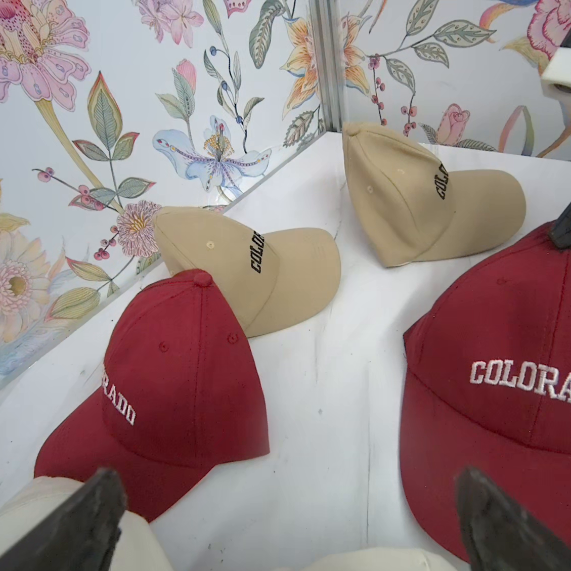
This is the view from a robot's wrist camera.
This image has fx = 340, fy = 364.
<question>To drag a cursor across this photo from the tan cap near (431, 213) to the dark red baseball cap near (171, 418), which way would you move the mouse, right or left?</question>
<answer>left</answer>
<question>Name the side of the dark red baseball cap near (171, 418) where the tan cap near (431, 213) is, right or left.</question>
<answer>right</answer>
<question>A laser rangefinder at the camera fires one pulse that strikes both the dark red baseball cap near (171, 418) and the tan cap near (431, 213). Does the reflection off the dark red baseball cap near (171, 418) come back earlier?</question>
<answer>yes</answer>
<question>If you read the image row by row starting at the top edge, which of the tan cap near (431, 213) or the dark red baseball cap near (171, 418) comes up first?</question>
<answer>the tan cap</answer>
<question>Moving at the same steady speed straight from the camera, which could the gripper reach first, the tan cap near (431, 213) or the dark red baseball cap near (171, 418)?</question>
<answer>the dark red baseball cap</answer>
